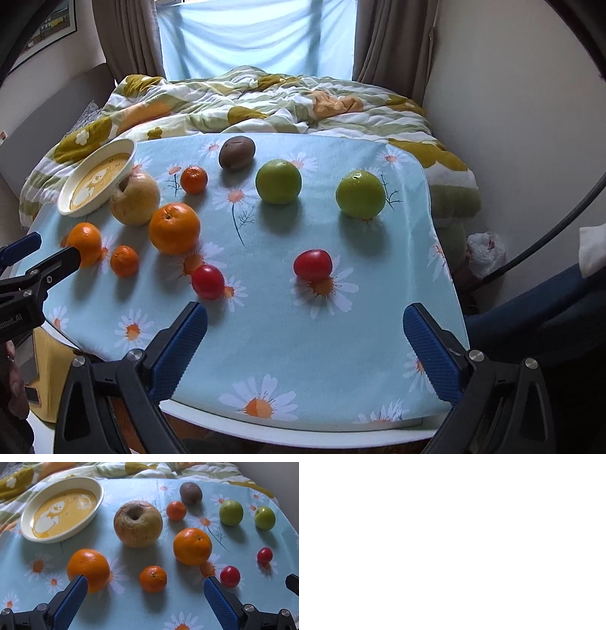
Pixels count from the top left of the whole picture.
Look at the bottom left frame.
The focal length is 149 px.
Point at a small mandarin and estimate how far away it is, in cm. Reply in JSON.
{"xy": [152, 578], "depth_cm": 17.7}
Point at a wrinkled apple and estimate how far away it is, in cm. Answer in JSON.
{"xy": [138, 523], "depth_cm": 19.8}
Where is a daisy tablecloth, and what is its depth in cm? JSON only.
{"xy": [123, 619], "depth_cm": 16.9}
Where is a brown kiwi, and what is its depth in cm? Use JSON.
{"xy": [190, 493], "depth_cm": 28.8}
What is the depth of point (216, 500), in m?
0.32
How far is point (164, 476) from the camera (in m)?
0.61
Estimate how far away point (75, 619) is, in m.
0.16
